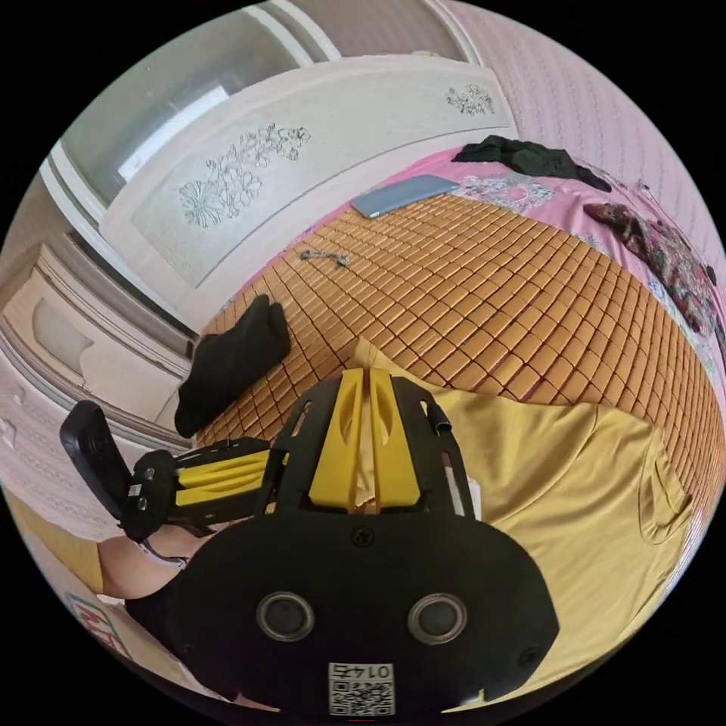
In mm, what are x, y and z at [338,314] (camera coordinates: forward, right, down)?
(297, -37, -80)

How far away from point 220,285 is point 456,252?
555mm

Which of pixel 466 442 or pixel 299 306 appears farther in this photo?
pixel 299 306

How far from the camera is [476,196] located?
0.336 meters

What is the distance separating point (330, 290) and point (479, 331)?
0.236 m

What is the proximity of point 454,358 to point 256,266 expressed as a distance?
54.2 cm

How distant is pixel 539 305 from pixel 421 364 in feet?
0.534

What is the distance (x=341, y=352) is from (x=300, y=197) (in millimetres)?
473

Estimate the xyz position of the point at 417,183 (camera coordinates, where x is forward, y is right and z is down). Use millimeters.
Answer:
(416, 139, -486)

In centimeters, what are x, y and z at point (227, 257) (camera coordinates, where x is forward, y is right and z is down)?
(42.7, -34.7, -28.4)

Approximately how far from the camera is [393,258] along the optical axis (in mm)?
314

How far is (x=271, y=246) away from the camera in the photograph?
47.4 centimetres

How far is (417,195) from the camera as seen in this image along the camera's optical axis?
38.1cm

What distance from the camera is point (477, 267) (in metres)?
0.245

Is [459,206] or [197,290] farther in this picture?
[197,290]

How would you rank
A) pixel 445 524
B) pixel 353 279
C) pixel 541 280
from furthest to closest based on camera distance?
pixel 353 279 > pixel 541 280 > pixel 445 524

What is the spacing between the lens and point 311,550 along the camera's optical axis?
0.040 metres

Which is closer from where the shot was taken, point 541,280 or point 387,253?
point 541,280

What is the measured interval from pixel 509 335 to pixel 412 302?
123 mm

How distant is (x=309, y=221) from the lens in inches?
19.00

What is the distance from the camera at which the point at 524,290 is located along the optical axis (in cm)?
20.5

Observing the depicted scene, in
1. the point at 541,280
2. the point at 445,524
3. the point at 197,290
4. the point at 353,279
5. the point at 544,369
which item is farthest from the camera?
the point at 197,290

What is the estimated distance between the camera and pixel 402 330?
0.246 m
